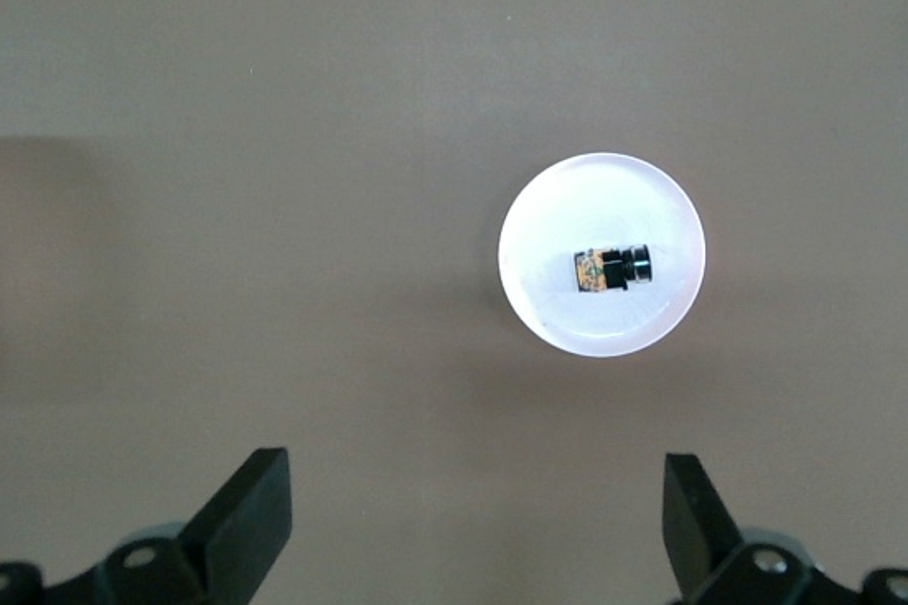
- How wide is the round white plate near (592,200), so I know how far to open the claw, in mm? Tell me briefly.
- Best guess: 183 millimetres.
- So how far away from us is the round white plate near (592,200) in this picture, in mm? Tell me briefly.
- About 579 millimetres from the camera.
